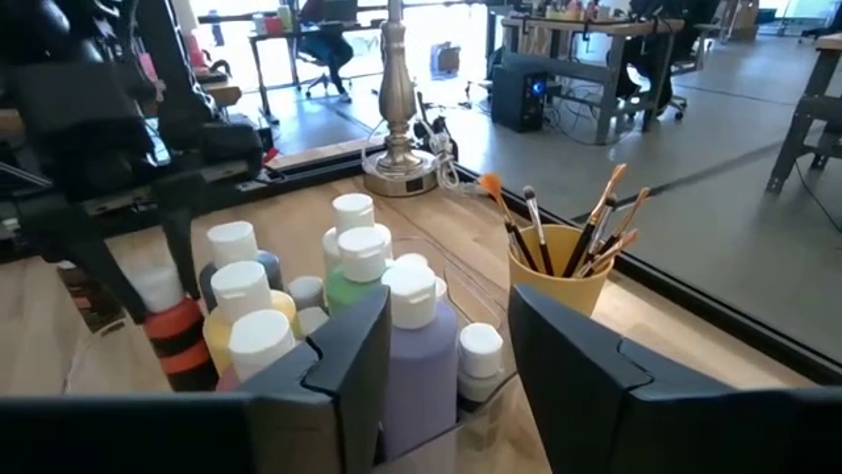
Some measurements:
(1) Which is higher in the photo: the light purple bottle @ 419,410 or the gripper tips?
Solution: the gripper tips
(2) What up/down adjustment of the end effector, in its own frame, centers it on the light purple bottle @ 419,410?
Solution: down 111 millimeters
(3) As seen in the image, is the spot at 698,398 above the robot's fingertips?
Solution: no
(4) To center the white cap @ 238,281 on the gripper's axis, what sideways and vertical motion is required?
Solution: left 102 millimeters, then down 44 millimeters
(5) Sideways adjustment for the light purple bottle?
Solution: left 11 millimeters
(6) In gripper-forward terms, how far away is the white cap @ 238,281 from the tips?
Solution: around 98 millimeters
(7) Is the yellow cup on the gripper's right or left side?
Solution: right
